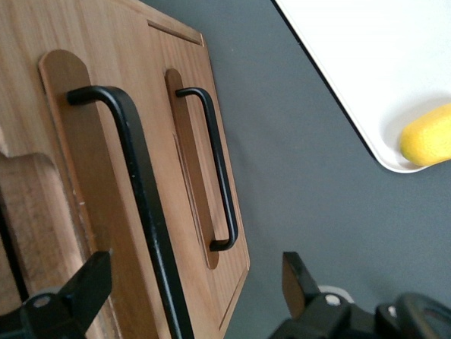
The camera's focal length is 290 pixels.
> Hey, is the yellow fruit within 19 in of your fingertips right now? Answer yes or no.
yes
